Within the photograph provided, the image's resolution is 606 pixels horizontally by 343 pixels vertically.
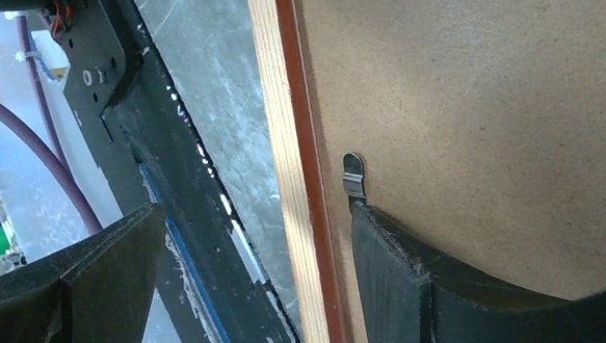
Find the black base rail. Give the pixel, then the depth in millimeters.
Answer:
(169,151), 248 millimeters

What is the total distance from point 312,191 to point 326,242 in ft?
0.070

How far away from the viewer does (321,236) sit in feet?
0.558

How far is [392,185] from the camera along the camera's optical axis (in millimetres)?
145

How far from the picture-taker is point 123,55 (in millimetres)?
236

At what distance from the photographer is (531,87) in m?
0.109

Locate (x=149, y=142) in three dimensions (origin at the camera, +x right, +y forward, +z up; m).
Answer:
(-0.091, 0.261, 0.017)

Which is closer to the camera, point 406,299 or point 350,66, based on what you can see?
point 406,299

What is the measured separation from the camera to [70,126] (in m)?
0.336

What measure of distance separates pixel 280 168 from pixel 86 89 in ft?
0.580

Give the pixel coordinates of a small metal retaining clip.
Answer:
(353, 177)

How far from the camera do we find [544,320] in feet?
0.149

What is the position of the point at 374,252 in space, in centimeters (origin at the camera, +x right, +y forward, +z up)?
(1.8, 11.6, -2.0)

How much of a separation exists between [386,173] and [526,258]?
45mm

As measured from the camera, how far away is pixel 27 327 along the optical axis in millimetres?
66

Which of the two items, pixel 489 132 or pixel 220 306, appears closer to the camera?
pixel 489 132

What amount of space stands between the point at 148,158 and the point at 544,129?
8.46 inches

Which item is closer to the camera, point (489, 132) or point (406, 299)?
point (406, 299)

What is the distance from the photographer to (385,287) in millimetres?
107
